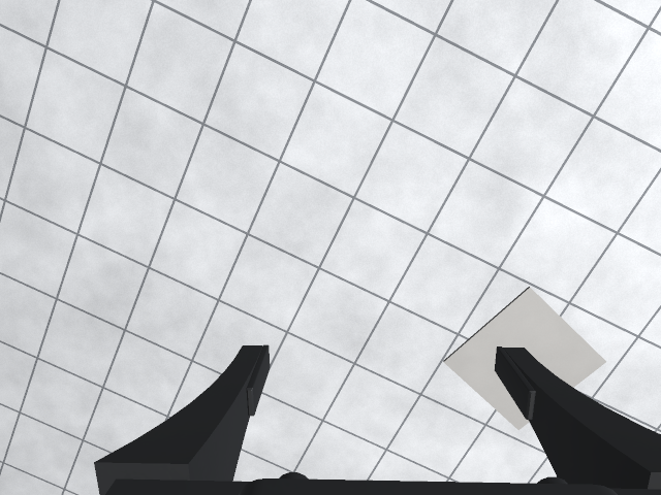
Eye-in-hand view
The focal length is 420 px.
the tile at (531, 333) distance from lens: 31 centimetres
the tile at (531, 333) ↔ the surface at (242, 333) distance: 21 centimetres
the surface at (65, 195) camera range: 31 centimetres
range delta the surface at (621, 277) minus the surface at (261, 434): -5 centimetres
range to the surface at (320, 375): 33 centimetres
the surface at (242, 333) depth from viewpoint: 32 centimetres
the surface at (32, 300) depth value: 33 centimetres
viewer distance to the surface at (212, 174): 30 centimetres
